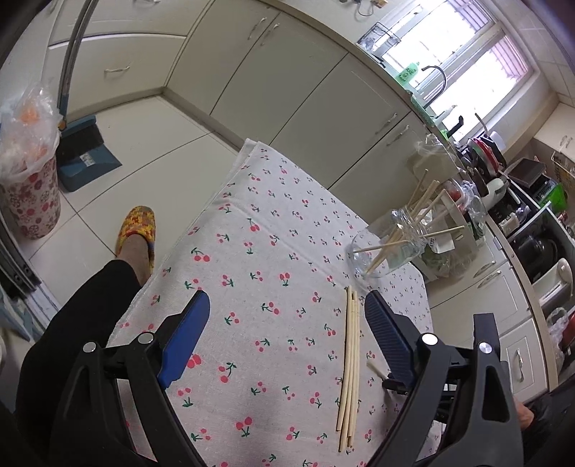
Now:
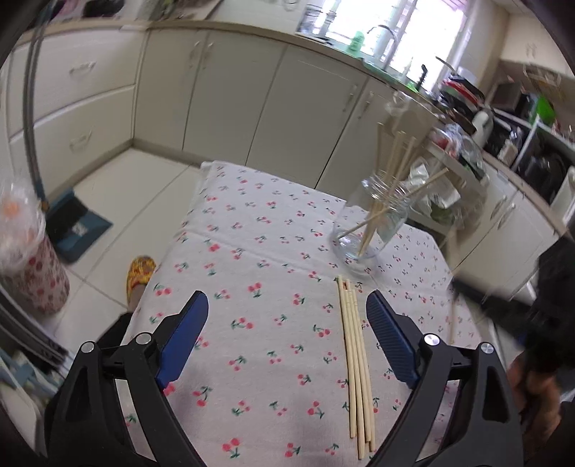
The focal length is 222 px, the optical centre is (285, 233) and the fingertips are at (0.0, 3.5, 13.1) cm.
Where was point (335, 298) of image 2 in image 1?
[343, 304]
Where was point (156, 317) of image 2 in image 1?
[191, 284]
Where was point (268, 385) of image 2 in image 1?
[284, 370]
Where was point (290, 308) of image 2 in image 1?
[309, 303]
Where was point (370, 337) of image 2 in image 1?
[363, 346]
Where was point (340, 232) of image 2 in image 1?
[356, 248]
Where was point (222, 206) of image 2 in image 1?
[264, 189]
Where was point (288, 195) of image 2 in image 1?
[318, 198]
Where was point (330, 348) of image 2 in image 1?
[334, 347]
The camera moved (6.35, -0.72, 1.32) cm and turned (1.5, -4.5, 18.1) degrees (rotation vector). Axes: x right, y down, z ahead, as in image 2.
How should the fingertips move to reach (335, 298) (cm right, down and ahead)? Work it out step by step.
Match in image 1: (343, 304)
Lens distortion: too large to triangulate
Estimated depth ≈ 24.7 cm
Right of the camera ≈ 5.8 cm
Down from the camera ≈ 7.5 cm
From the fingertips = (right, down, depth) - fingertips = (5.8, 7.5, 24.7) - (0.0, 3.5, 13.1) = (5.8, 4.0, 11.6) cm
Is that point where the fingertips would close? no
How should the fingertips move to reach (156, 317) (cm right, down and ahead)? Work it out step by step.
Match in image 1: (191, 284)
Lens distortion: too large to triangulate
Estimated depth ≈ 15.5 cm
Right of the camera ≈ -11.0 cm
Down from the camera ≈ 7.1 cm
From the fingertips = (right, down, depth) - fingertips = (-11.0, 7.1, 15.5) - (0.0, 3.5, 13.1) = (-11.0, 3.6, 2.4) cm
Is that point where the fingertips would close? no
